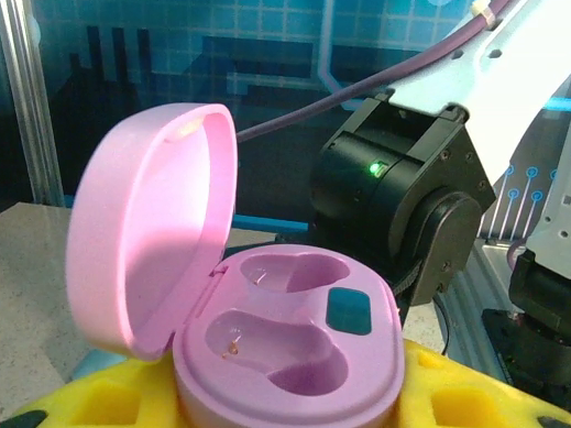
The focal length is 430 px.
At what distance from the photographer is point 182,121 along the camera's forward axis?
0.067m

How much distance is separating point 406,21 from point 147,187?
0.636 meters

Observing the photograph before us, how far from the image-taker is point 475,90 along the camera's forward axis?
19.6 centimetres

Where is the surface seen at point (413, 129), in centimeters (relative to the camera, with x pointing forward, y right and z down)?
(20.9, 6.2, -4.1)

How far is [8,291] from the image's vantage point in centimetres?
53.1

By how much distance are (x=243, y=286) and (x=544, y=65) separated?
8.14 inches

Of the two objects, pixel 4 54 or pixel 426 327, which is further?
pixel 4 54

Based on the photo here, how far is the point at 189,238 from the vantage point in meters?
0.098

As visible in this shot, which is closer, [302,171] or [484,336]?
[484,336]

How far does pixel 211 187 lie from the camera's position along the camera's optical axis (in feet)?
0.336

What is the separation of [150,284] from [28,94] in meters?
0.791

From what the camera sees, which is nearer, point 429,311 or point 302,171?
point 429,311

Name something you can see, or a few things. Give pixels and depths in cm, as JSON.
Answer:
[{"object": "lilac-pink charging case", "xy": [295, 372], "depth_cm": 7.2}]

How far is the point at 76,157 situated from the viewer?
785mm

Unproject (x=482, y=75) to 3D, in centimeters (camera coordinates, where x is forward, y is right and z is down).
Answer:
(20.0, 9.2, -6.5)

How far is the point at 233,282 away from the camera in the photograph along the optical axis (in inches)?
3.41

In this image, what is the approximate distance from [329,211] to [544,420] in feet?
0.556

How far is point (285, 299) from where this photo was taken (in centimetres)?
8.2
